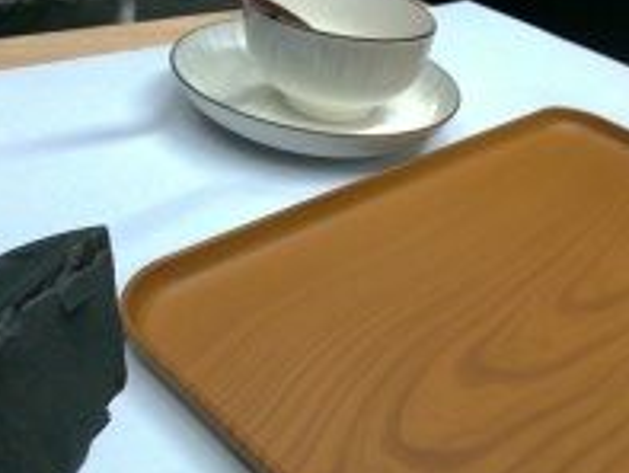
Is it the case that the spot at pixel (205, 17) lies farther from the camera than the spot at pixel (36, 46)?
Yes
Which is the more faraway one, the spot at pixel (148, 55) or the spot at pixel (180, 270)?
The spot at pixel (148, 55)
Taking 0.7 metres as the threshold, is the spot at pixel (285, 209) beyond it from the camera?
No
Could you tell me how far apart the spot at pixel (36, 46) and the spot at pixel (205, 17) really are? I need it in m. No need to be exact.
~0.16 metres
